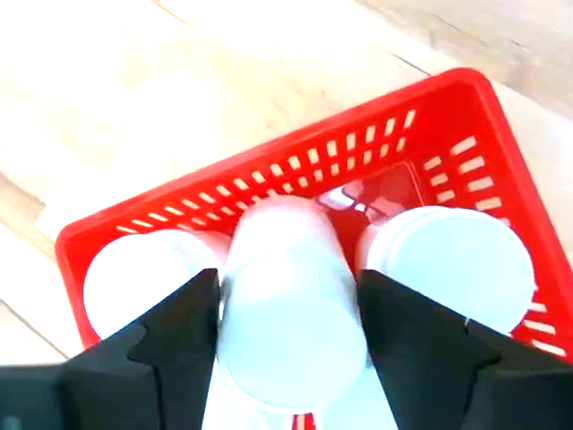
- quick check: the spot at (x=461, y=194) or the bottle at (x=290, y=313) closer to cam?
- The bottle at (x=290, y=313).
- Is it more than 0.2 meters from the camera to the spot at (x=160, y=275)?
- No.
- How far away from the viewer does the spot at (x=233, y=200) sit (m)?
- 0.147 meters.
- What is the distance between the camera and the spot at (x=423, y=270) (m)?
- 0.105 meters.
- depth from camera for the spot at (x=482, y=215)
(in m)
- 0.104 meters.
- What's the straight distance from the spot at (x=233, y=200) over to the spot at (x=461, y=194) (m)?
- 0.084 meters.
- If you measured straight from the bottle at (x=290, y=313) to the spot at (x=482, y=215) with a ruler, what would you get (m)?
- 0.057 meters.
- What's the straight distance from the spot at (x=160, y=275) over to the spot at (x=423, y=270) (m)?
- 0.072 meters.
